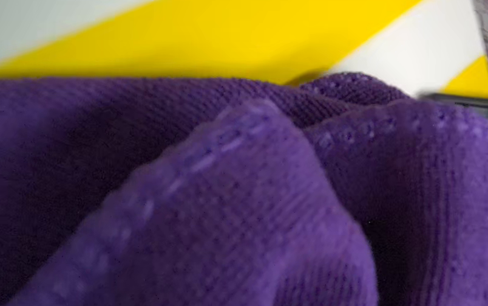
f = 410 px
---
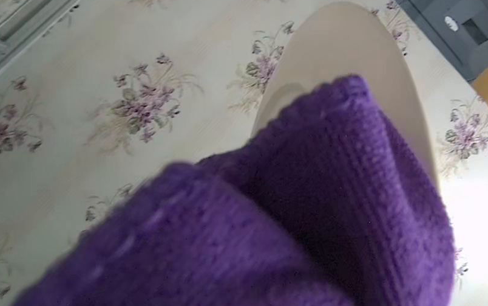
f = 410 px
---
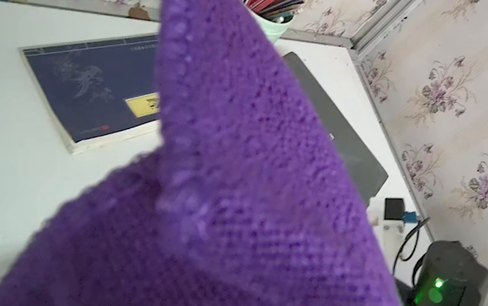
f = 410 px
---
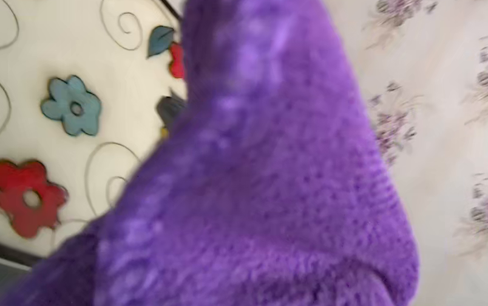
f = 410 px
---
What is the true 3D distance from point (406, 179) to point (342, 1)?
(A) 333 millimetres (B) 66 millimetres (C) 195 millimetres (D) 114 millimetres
(A)

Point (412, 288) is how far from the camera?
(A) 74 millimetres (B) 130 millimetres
(A)

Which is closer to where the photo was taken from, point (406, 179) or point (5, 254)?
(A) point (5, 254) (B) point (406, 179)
(A)

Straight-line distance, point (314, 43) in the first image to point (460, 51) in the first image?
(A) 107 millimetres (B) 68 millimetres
(B)

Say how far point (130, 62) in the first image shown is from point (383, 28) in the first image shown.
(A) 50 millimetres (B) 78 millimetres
(B)

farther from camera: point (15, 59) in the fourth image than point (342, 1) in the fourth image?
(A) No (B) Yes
(A)

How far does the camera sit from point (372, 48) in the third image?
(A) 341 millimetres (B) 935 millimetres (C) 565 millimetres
(B)

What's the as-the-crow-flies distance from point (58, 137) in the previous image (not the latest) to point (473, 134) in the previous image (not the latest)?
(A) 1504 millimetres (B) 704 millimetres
(B)

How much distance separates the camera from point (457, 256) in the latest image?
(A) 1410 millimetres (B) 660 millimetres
(B)

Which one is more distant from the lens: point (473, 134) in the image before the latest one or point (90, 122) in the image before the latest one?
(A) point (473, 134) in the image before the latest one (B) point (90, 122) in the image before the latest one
(A)

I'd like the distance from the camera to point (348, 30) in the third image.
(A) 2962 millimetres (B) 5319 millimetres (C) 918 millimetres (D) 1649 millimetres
(C)

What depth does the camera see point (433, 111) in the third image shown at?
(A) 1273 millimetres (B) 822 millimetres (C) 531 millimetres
(B)

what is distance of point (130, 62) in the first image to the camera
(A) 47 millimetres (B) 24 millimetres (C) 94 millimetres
(C)

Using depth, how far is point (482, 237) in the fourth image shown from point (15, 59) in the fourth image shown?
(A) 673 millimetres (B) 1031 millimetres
(A)

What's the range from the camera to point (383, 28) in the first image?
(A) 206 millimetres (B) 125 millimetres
(B)

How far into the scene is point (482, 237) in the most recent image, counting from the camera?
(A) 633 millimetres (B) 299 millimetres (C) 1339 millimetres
(A)

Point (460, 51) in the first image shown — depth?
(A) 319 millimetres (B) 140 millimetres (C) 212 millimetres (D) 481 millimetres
(B)

